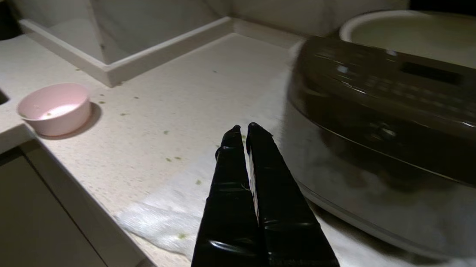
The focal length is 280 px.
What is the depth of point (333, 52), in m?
0.260
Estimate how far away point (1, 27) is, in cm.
78.8
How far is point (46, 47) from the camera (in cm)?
76.0
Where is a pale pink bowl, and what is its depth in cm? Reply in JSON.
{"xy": [54, 108], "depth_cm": 54.8}
